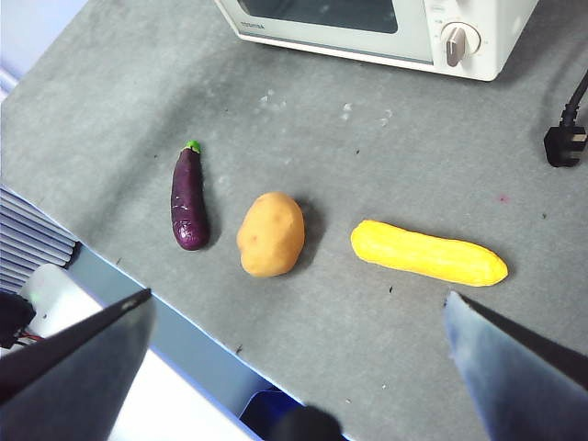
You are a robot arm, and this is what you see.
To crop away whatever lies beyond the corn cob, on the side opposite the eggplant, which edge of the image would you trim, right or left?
Right.
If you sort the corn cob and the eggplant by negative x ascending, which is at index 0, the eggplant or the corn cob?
The corn cob.
